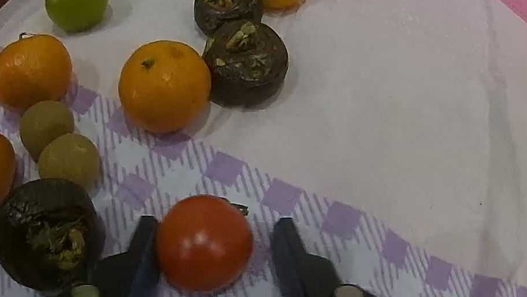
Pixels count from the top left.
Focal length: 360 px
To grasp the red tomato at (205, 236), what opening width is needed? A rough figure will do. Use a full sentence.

The red tomato at (205, 236) is approximately 0.03 m in width.

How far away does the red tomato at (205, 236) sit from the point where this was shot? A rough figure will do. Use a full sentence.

The range from the camera to the red tomato at (205, 236) is 0.10 m.

